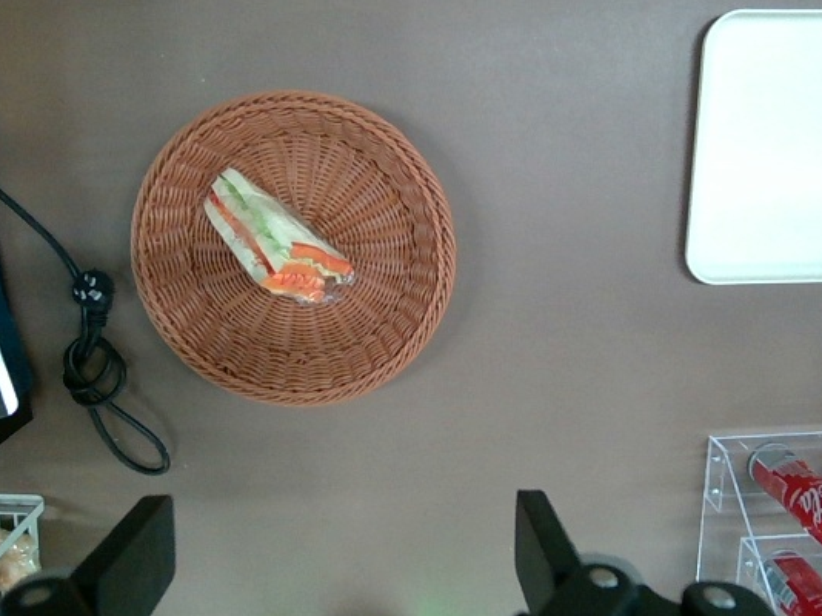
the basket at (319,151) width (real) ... 11.4 inches
